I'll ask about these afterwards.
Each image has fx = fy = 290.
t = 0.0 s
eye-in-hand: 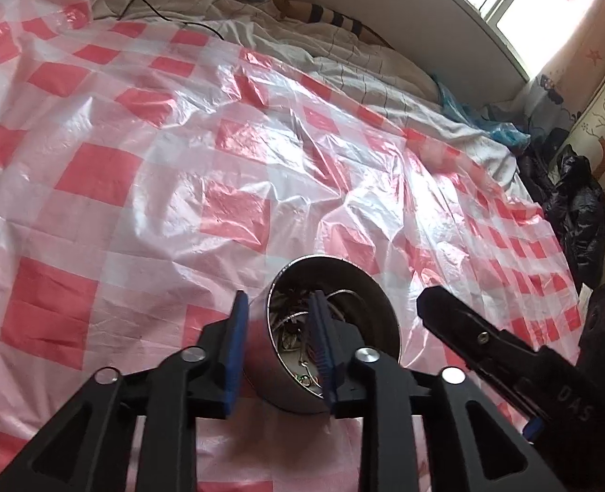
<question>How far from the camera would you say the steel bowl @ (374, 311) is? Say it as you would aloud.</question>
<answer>twenty centimetres</answer>
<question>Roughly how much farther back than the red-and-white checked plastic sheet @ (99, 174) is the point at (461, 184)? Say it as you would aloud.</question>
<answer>thirty-six centimetres</answer>
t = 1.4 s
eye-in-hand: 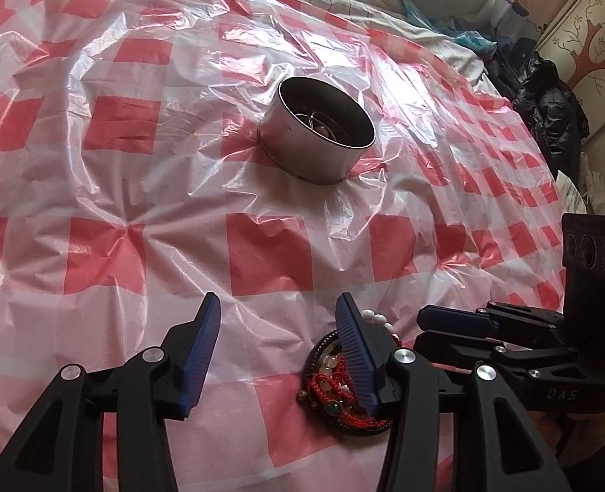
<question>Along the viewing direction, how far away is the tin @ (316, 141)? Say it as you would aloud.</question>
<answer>twenty-one centimetres</answer>
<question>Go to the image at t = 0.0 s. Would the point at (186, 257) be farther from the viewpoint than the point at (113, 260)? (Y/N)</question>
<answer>Y</answer>
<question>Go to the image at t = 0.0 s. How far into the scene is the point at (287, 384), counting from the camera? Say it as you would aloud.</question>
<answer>fourteen centimetres</answer>
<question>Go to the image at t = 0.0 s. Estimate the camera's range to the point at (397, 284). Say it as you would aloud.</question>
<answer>twenty-seven centimetres</answer>
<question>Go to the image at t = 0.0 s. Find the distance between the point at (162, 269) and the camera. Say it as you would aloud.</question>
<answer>sixteen centimetres</answer>
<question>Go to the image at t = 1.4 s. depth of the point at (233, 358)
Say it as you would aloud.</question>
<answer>fifteen centimetres</answer>
